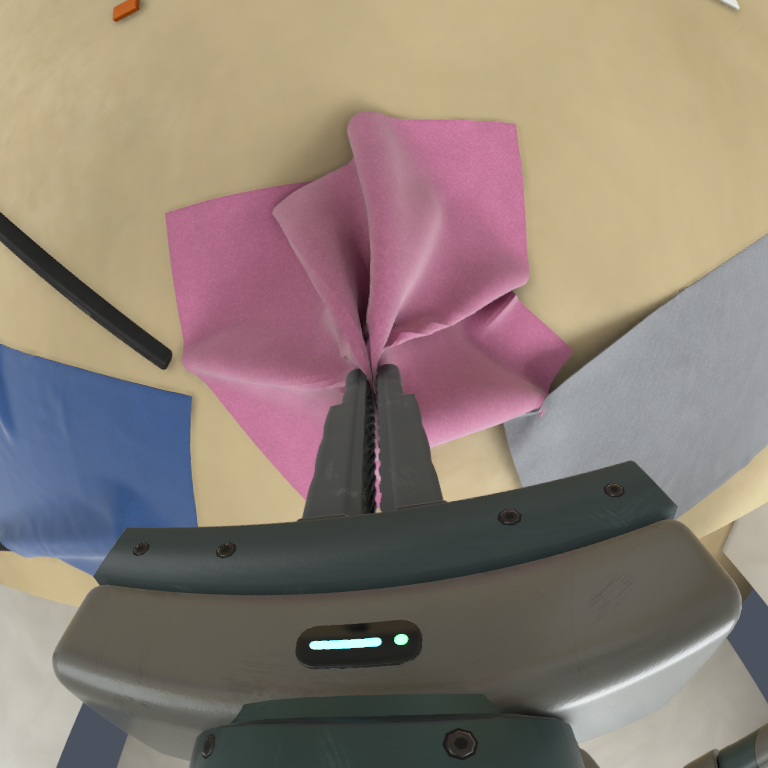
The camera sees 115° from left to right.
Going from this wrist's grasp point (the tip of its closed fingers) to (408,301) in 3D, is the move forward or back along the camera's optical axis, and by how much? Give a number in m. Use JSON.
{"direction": "forward", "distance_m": 0.026}

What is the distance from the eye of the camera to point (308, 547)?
70 millimetres

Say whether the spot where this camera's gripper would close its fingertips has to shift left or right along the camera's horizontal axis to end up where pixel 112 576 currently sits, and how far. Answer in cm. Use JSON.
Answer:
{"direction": "left", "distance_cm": 5.6}

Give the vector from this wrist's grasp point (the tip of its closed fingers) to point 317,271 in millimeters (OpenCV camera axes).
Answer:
(-32, -63, -9)

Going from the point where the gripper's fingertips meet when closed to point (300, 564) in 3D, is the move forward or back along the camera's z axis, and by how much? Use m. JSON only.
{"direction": "back", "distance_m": 0.143}

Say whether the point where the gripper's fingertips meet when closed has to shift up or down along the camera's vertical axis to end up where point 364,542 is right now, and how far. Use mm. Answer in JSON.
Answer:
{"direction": "down", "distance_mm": 29}

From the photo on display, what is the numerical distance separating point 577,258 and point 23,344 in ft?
1.972

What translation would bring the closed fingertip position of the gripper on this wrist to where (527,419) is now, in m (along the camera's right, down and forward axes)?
(0.130, 0.029, 0.109)

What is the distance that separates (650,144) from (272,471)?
503mm

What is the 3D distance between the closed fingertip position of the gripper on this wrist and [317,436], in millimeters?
162

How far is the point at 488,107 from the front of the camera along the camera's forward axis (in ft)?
0.826

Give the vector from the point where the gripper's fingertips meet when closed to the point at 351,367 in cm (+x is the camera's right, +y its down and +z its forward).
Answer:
(-1.4, -1.1, 1.1)

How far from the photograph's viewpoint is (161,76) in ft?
0.737

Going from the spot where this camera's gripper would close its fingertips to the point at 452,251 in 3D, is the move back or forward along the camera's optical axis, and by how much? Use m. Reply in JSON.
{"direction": "forward", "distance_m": 0.062}

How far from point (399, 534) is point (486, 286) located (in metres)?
0.232

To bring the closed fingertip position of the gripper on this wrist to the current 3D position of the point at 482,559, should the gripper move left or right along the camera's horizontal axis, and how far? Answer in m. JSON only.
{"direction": "right", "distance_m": 0.022}

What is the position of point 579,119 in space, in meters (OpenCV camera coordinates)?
(0.174, -0.235, 0.252)

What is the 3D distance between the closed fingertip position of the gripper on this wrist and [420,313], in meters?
0.063

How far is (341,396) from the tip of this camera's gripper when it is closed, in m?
0.077

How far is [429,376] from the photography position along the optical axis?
0.248 metres
